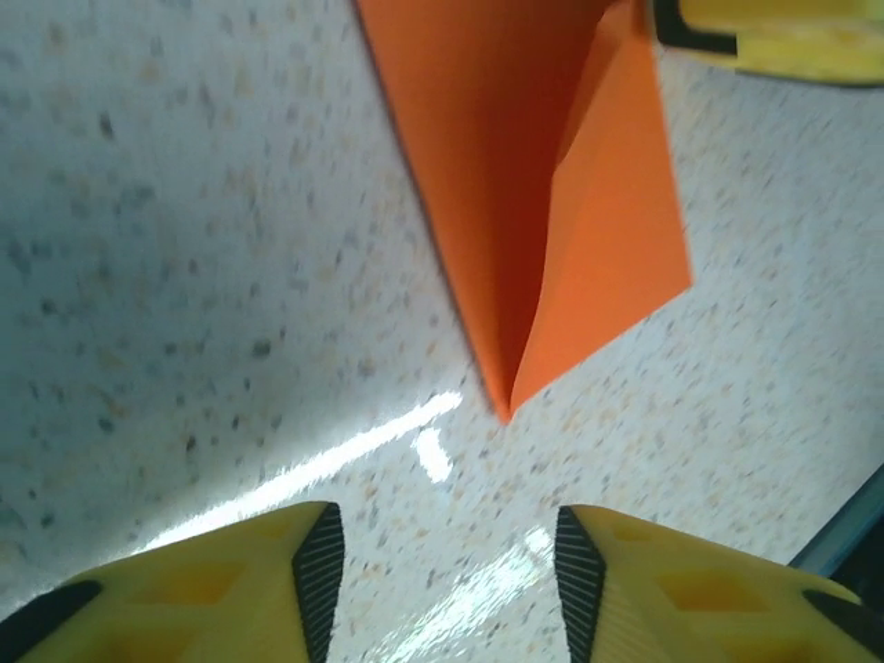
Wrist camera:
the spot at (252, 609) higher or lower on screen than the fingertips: lower
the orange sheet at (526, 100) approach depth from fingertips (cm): 8.4
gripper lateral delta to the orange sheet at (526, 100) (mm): right 19
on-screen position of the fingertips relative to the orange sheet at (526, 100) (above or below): below
